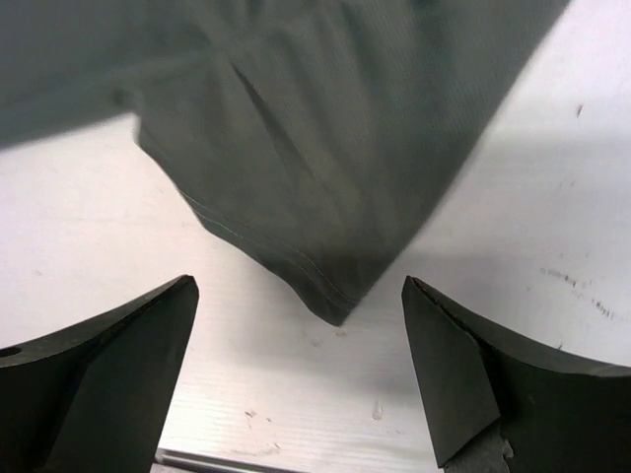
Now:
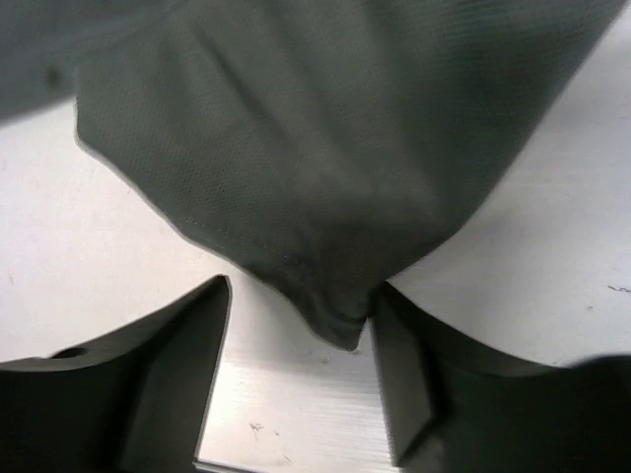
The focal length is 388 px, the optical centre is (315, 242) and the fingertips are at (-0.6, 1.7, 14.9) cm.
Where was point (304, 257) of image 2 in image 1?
[306, 249]
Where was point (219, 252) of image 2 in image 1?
[233, 242]
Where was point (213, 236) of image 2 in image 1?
[231, 225]
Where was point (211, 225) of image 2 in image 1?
[231, 215]
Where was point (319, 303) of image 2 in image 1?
[320, 283]
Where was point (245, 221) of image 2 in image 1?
[258, 216]
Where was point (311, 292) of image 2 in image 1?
[311, 275]
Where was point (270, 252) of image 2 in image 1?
[277, 243]
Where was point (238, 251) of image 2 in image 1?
[251, 240]
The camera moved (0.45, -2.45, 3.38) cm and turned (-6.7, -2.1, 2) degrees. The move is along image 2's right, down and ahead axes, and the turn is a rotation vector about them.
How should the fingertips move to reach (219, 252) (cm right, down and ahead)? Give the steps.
Same point in image 1: (233, 242)
Lens distortion: small
Without the rotation = (233, 242) rotated by (6.7, 2.1, -2) degrees = (247, 199)
Disparity in y = 199 - 252 = -53 px
Pixels from centre = 199 - 242 = -43 px
Depth = (focal length * move down - pixels from centre * move ahead) / disparity = (388 * (-2.45) - (-43) * 3.38) / (-53) = (-950.6 - (-145.34)) / (-53) = -805.26 / (-53) = 15.2 cm
Right of the camera = (x - centre x) * depth / focal length = (219 - 315) * 15.2 / 388 = -3.8 cm
Down from the camera = (y - centre y) * depth / focal length = (252 - 242) * 15.2 / 388 = 0.4 cm
Offset = (right, down, depth) - fingertips = (-3.8, 0.4, 15.2) - (-0.6, 1.7, 14.9) = (-3.2, -1.3, 0.3) cm
Is that point where the fingertips would close? maybe
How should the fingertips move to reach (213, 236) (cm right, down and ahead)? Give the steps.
Same point in image 1: (231, 225)
Lens distortion: small
Without the rotation = (231, 225) rotated by (6.7, 2.1, -2) degrees = (244, 182)
Disparity in y = 182 - 236 = -54 px
Pixels from centre = 182 - 242 = -60 px
Depth = (focal length * move down - pixels from centre * move ahead) / disparity = (388 * (-2.45) - (-60) * 3.38) / (-54) = (-950.6 - (-202.8)) / (-54) = -747.8 / (-54) = 13.8 cm
Right of the camera = (x - centre x) * depth / focal length = (213 - 315) * 13.8 / 388 = -3.6 cm
Down from the camera = (y - centre y) * depth / focal length = (236 - 242) * 13.8 / 388 = -0.2 cm
Offset = (right, down, depth) - fingertips = (-3.6, -0.2, 13.8) - (-0.6, 1.7, 14.9) = (-3.0, -1.9, -1.1) cm
Is that point where the fingertips would close? no
